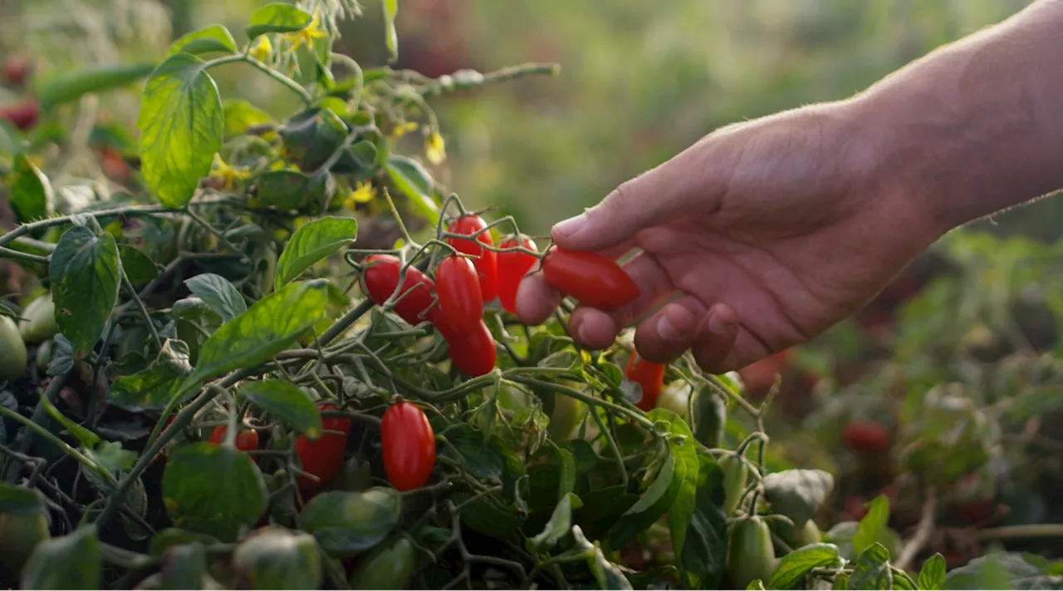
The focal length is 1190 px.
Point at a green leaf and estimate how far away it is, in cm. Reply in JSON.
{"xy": [178, 128], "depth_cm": 50.2}
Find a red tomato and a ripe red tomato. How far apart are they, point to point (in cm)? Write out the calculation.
Red tomato: pixel (589, 278), depth ≈ 51.8 cm
Ripe red tomato: pixel (407, 446), depth ≈ 43.0 cm
Gap across the image ≈ 9.4 cm
Depth gap = 51.8 − 43.0 = 8.8 cm
Distance = √(gap across the image² + depth gap²) = √(9.4² + 8.8²) = 12.9 cm
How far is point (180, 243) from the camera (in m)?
0.532
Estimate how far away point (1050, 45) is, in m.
0.606
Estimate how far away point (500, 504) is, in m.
0.445
